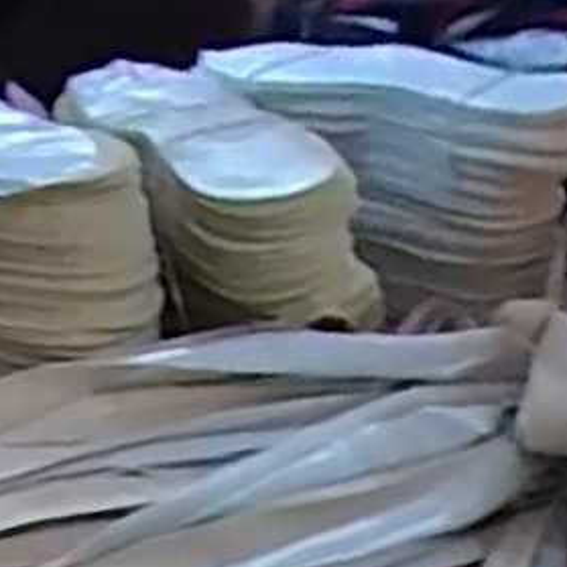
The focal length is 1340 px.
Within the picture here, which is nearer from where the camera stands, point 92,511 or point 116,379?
point 92,511

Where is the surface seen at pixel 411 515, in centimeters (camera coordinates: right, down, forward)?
(5.5, 9.9, 56.8)

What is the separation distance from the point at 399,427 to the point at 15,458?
0.169 metres

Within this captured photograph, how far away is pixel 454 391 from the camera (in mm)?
614

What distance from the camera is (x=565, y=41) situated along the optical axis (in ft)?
2.835

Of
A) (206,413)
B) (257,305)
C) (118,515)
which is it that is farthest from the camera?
(257,305)

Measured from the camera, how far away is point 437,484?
57.7 cm

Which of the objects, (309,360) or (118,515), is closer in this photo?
(118,515)

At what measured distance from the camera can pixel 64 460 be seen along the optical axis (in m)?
0.567

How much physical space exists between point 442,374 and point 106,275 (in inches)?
6.40

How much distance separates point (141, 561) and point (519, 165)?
353 millimetres

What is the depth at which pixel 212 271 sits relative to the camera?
651 mm

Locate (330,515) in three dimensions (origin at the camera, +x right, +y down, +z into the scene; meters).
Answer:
(0.020, 0.097, 0.555)

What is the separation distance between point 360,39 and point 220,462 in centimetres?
43.3

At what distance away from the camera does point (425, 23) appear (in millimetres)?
908

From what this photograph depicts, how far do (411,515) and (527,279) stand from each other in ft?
0.778

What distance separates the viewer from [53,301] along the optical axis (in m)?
0.625

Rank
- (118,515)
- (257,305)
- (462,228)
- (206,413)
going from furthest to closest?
1. (462,228)
2. (257,305)
3. (206,413)
4. (118,515)

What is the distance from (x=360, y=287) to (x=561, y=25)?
29.7cm

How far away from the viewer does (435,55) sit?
0.869 m

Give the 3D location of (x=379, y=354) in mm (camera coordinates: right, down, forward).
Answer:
(44, 33, 626)

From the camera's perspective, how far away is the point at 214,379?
2.020ft
